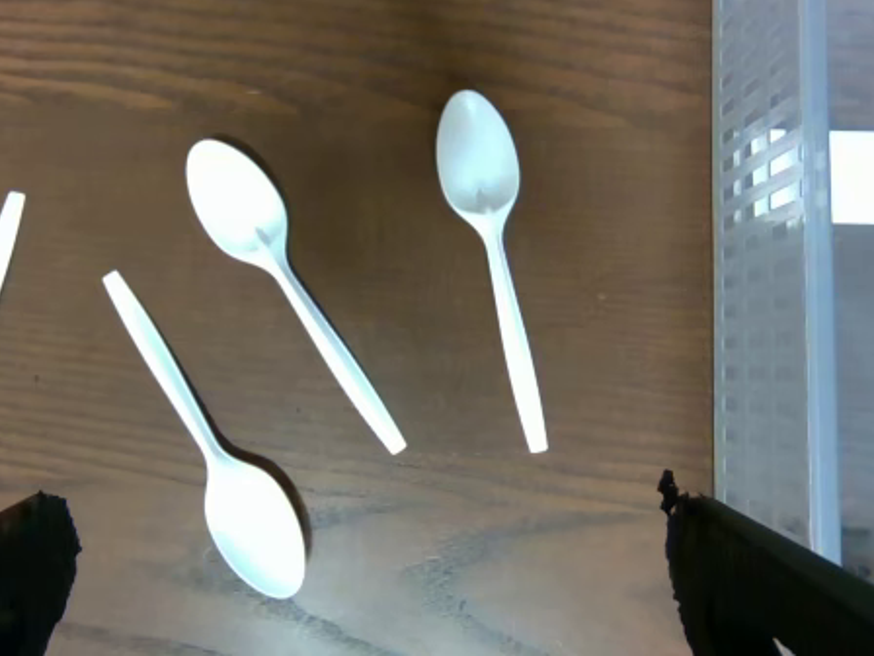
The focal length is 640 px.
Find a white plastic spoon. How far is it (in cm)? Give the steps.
Pixel: (478, 164)
Edges: (462, 90), (535, 452)
Size in the image = √((535 − 462)² + (452 − 90)²) = 369 px
Physical size ≈ 17.1 cm
Distance = focal length × physical size ÷ size in the image = 640 × 17.1 ÷ 369 = 29.7 cm
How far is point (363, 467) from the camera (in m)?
0.293
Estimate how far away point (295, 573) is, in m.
0.286
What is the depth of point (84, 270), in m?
0.305
